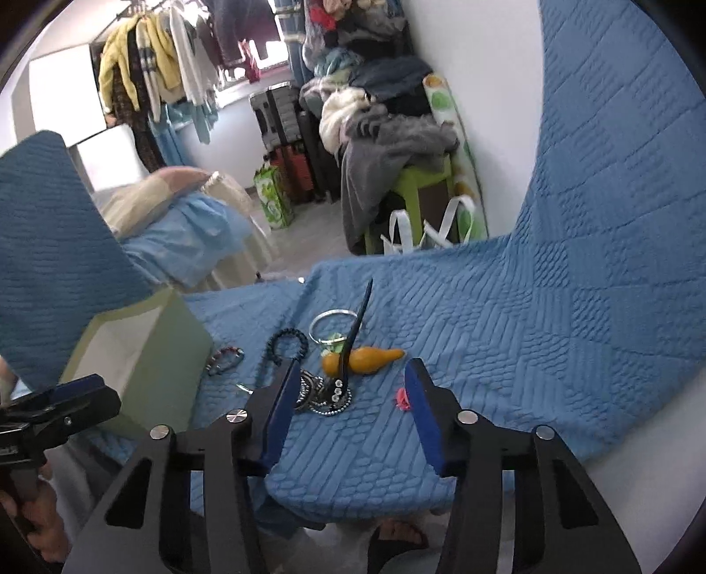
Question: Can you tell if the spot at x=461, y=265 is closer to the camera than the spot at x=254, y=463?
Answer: no

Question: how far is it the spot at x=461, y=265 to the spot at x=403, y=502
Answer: Roughly 0.330 m.

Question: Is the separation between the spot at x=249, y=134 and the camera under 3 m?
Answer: yes

